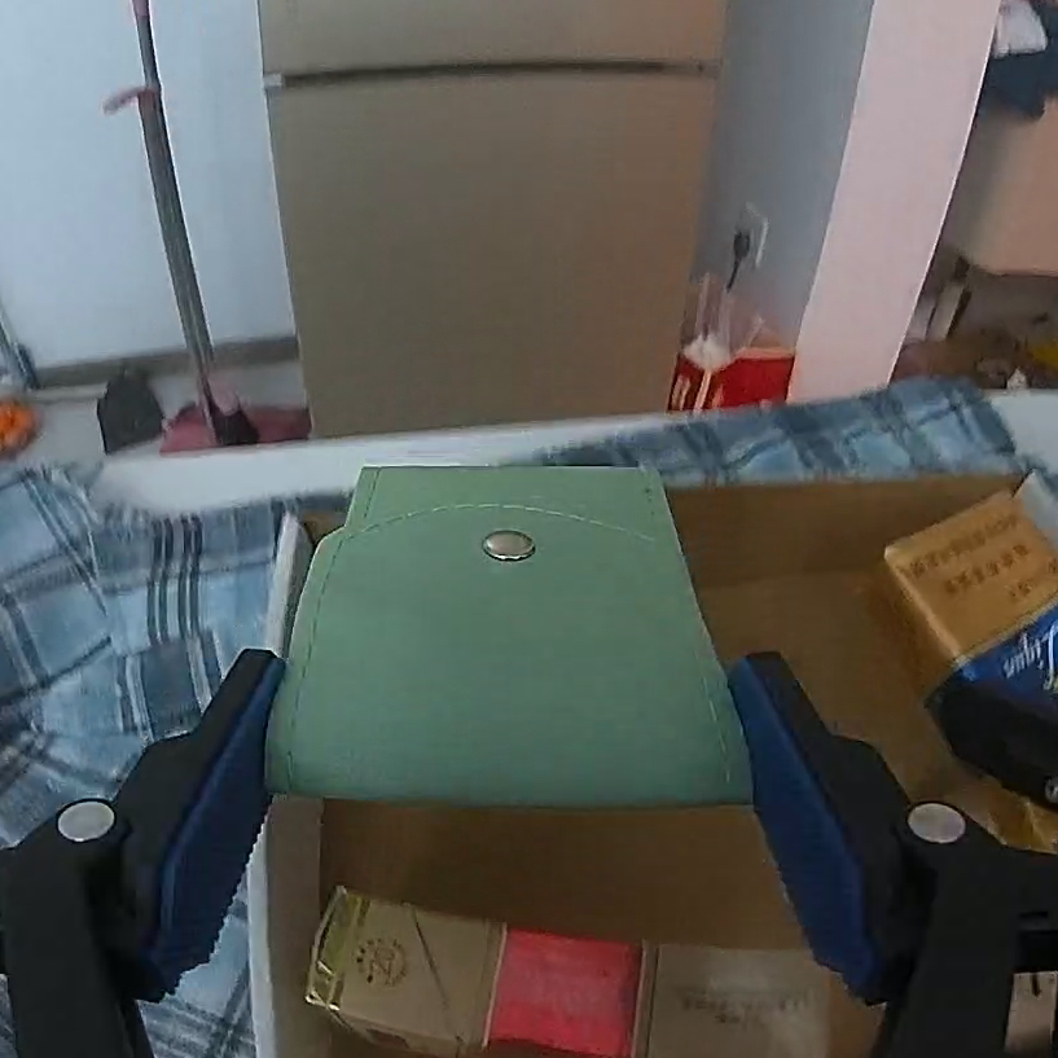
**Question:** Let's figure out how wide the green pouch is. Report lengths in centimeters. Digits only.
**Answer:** 6.6

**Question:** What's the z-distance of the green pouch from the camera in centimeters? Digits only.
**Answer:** 12.1

